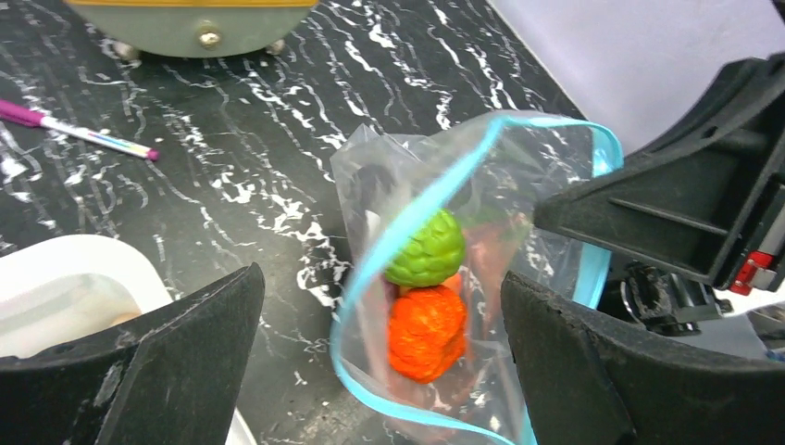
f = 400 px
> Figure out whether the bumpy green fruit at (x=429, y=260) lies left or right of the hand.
Right
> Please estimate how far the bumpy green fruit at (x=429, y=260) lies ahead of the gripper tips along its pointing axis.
8.8 centimeters
